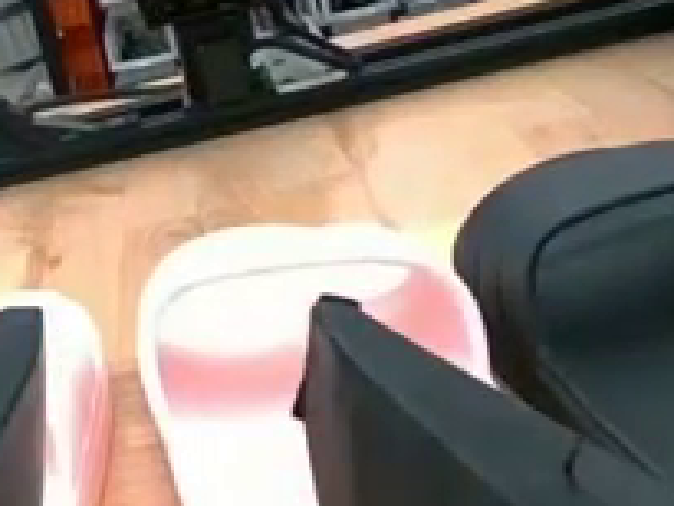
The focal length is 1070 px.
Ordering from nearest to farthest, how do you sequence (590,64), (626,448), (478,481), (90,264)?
(478,481)
(626,448)
(90,264)
(590,64)

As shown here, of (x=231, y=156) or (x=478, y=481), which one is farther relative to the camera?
(x=231, y=156)

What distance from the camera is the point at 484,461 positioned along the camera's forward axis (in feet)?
0.25

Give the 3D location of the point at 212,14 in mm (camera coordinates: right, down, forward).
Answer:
(-83, -160, 711)

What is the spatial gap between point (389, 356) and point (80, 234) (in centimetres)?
54.5

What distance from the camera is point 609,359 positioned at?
1.080 ft

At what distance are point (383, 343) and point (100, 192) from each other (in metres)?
0.60

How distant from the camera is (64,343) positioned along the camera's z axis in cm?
35.4

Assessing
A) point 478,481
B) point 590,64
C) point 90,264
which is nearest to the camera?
point 478,481

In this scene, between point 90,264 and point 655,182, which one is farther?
point 90,264

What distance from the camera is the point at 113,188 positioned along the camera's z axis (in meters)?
0.68

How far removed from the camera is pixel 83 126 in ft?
2.37

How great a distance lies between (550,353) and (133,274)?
28.7cm

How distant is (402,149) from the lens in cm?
65.0

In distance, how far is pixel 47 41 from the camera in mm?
2558

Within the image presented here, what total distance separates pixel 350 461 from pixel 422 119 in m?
0.61

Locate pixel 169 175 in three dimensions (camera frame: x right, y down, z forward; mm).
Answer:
(-107, -49, 683)

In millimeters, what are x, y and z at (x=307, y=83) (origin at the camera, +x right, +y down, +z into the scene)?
(-22, -116, 741)

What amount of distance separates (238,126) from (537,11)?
9.08 inches

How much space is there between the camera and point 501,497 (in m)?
0.07

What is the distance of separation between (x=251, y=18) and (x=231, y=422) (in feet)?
1.40

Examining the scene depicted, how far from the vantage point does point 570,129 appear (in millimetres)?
633

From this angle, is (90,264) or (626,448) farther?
(90,264)
